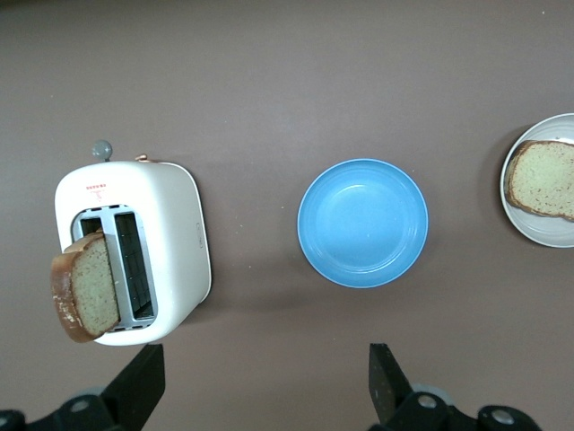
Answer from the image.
Tell me which of the surface at (362, 211) and the surface at (138, 259) is more distant from the lens. Use a full sentence. -> In terms of distance to the camera, between the surface at (362, 211) and the surface at (138, 259) the larger belongs to the surface at (362, 211).
Camera-to-surface at (382, 151) range? Use a full sentence. -> The surface at (382, 151) has a depth from the camera of 0.539 m.
Checking: how far is the surface at (332, 201) from my camera right now? Use a full sentence. -> The range from the camera to the surface at (332, 201) is 0.544 m.
Let me know the depth of the surface at (220, 209). Use a full sentence. -> The surface at (220, 209) has a depth from the camera of 0.557 m.
